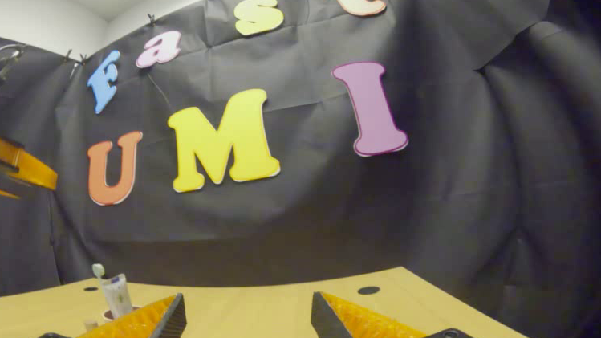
Question: Work out how far pixel (x=71, y=54) is from pixel (x=118, y=220).
A: 300 cm B: 150 cm C: 75 cm
Answer: B

Question: Camera distance of pixel (x=40, y=269)?
A: 65 cm B: 92 cm C: 32 cm D: 45 cm
Answer: A

Question: Quick one: depth of pixel (x=394, y=309)?
A: 42 cm B: 12 cm C: 23 cm D: 80 cm
Answer: A

Question: How long would a straight line from pixel (x=292, y=311) to pixel (x=40, y=269) be?
A: 182 cm B: 123 cm
Answer: B

Question: What's the camera depth reading for pixel (x=292, y=311)?
A: 23 cm B: 49 cm
Answer: B

Question: At what distance from the camera does pixel (x=50, y=233) appear?
A: 132 cm B: 47 cm C: 79 cm D: 28 cm
Answer: C

Question: Need to know the nearer one: pixel (x=217, y=152) or pixel (x=71, y=54).
A: pixel (x=217, y=152) B: pixel (x=71, y=54)
Answer: A

Question: Report the depth value at pixel (x=118, y=220).
A: 78 cm B: 19 cm C: 38 cm D: 160 cm
Answer: A

